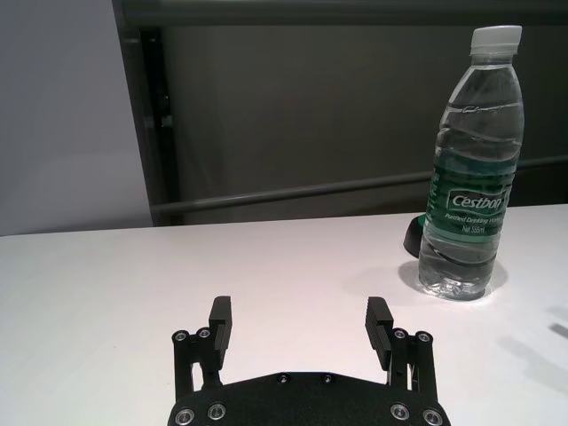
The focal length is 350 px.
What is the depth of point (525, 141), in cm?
109.3
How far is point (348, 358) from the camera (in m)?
0.258
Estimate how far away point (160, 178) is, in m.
0.789
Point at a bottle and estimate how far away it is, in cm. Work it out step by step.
Location: (482, 123)
Edge pixels: (444, 297), (504, 25)
Size in the image = sqrt((504 - 444)^2 + (297 - 25)^2) = 279 px
Physical size ≈ 22.6 cm
Depth = focal length * physical size / size in the image = 350 * 22.6 / 279 = 28.4 cm
